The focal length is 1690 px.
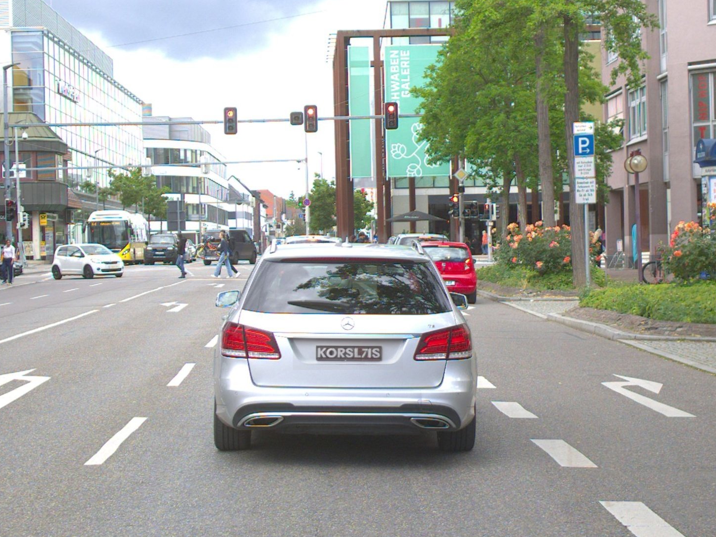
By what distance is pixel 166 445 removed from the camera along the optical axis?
12.4 m

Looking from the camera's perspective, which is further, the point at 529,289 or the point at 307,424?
the point at 529,289

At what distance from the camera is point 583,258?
1716 inches

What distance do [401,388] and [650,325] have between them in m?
15.7

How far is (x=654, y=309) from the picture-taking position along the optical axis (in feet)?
88.3

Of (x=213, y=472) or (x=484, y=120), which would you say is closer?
(x=213, y=472)

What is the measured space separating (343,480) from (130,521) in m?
2.04

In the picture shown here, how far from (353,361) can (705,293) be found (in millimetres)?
16798

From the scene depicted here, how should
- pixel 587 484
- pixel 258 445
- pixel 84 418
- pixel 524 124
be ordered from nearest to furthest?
1. pixel 587 484
2. pixel 258 445
3. pixel 84 418
4. pixel 524 124

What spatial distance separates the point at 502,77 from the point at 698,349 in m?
29.5

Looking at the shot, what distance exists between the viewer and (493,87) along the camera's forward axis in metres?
52.2

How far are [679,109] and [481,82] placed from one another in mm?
12503

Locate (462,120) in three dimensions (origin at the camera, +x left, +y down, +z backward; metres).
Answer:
(-3.34, -4.67, -53.77)

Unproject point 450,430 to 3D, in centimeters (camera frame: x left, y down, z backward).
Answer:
(-59, 103, -1082)

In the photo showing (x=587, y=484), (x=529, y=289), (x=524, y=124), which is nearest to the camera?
(x=587, y=484)

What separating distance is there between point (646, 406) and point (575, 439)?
2.73m

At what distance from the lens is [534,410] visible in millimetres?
15121

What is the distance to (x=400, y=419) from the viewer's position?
35.2 ft

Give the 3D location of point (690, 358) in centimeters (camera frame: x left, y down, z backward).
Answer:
(-424, 114, -2156)

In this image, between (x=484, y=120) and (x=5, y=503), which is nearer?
(x=5, y=503)

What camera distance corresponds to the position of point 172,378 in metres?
18.0

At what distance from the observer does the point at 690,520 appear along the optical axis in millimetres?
9216

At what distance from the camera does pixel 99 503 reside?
9680 mm
